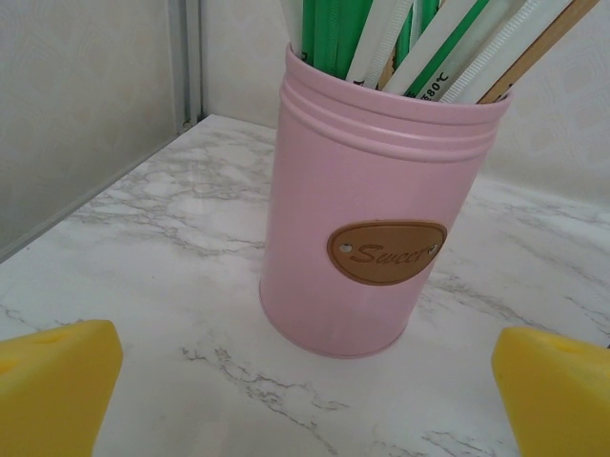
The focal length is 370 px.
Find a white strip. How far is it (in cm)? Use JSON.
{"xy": [537, 14], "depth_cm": 11.7}
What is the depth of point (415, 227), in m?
0.165
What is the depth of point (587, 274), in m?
0.321
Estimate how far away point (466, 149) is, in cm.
14.8
